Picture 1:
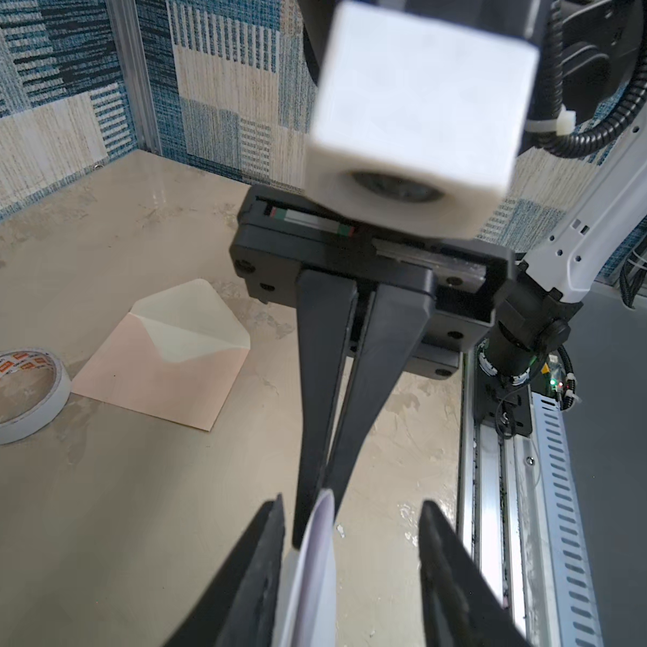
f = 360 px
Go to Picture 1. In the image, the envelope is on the left.
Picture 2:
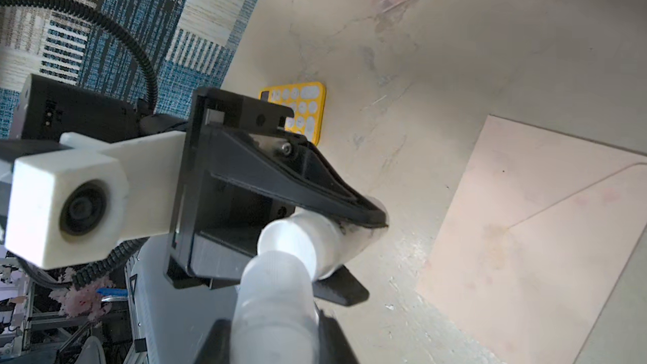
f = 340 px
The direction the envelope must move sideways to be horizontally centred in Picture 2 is left.
